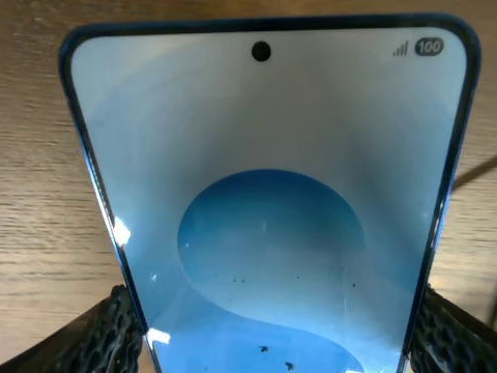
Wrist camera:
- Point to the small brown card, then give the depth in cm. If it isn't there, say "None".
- None
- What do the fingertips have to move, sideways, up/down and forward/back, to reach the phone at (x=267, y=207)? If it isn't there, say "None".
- Left: 0 cm, then up: 4 cm, then back: 1 cm
